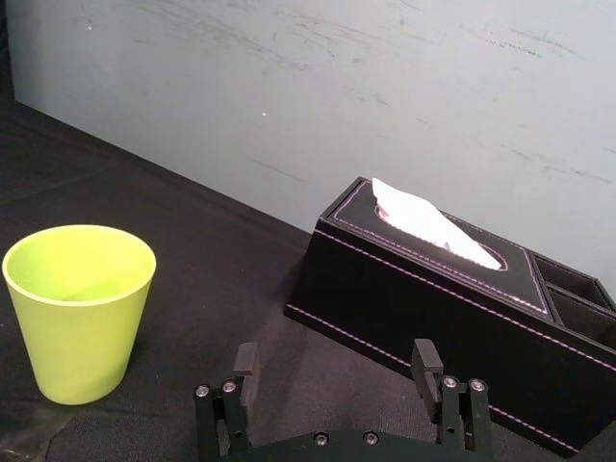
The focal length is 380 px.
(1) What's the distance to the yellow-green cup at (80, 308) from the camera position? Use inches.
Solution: 6.2 in
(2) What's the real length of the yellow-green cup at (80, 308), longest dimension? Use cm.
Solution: 9.4 cm
